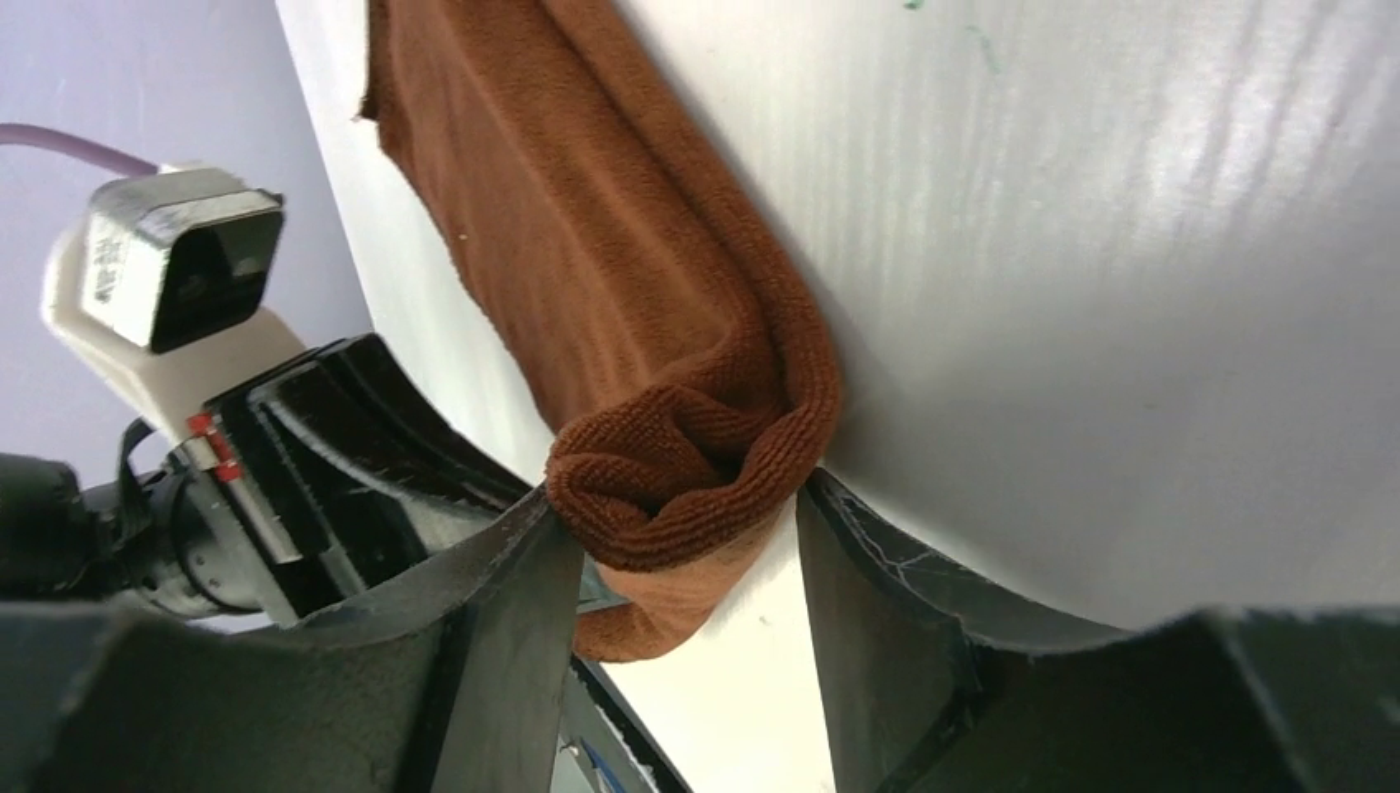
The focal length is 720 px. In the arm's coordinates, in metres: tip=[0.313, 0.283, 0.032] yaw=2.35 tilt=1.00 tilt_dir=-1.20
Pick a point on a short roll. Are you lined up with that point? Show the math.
Short roll: pixel (694, 465)
Where the gripper would land, going straight down: (780, 439)
Error right in the image ≈ 0.006 m, ignoring height (the point only appears left of the landing spot because of the viewpoint)
Error up in the image ≈ 0.007 m, ignoring height (the point only appears below the landing spot because of the viewpoint)
Image right, in the arm's axes = (cos(yaw), sin(yaw)) = (cos(2.35), sin(2.35)) = (-0.703, 0.711)
Image up, in the arm's axes = (-sin(yaw), cos(yaw)) = (-0.711, -0.703)
Move = error right × image right + error up × image up = 0.006 × (-0.703, 0.711) + 0.007 × (-0.711, -0.703) = (-0.009, -0.001) m
Goal = tip + move = (0.313, 0.283) + (-0.009, -0.001) = (0.304, 0.282) m
Distance to move = √((-0.009)² + (-0.001)²) = 0.009 m
Lined up (within 0.02 m)? 0.009 < 0.02, so yes
